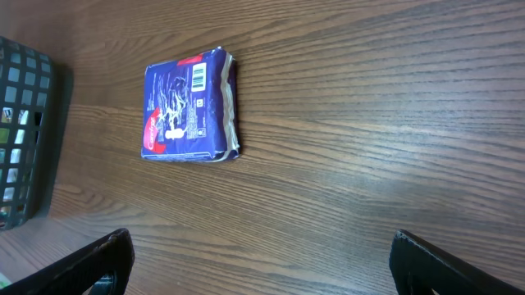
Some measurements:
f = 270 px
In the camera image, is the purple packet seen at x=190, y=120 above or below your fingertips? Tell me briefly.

In the camera image, the purple packet seen at x=190, y=120 is above the fingertips.

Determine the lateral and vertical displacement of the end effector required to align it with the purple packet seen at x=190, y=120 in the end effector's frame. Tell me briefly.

Move the gripper 8.1 cm left and 2.8 cm down.

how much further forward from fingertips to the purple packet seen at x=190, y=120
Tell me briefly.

Approximately 21.9 cm.

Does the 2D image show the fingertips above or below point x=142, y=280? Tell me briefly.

In the 2D image, the fingertips are above point x=142, y=280.

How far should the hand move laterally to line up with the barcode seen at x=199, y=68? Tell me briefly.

Just about 7.1 cm left.

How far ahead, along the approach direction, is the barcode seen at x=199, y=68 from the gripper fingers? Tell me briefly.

Around 24.4 cm to go.

